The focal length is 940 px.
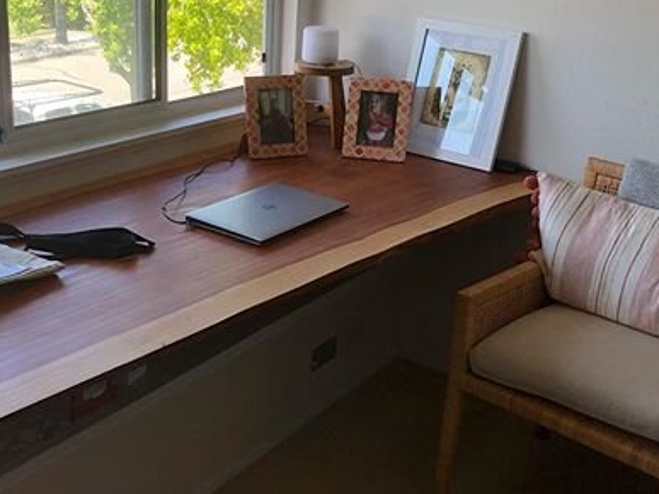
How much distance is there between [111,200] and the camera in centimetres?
218

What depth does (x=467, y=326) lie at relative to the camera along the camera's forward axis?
2.07 m

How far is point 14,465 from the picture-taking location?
174cm

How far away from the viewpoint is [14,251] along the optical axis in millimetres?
1803

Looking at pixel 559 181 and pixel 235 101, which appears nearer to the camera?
pixel 559 181

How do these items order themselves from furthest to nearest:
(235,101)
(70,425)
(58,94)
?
(235,101), (58,94), (70,425)

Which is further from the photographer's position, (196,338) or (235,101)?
(235,101)

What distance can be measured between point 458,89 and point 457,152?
0.18 metres

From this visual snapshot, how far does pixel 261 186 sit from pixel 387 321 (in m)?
0.77

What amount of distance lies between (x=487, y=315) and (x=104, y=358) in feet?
3.07

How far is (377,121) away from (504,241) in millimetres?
508

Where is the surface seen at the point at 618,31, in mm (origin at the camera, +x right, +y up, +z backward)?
(728, 543, -2364)

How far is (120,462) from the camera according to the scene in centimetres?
202

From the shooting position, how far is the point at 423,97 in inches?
105

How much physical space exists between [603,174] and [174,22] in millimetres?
1197

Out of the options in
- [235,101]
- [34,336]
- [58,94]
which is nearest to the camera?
[34,336]

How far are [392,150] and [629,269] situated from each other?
2.56 feet

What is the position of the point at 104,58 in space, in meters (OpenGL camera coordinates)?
(-0.57, 0.48, -2.34)

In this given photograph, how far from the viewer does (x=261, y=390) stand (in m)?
2.40

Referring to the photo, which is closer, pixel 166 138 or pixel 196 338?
pixel 196 338

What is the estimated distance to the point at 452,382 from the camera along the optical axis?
2.14m

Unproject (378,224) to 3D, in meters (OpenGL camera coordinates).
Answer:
(0.11, 0.05, -2.15)

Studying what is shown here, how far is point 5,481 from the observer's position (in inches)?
68.1
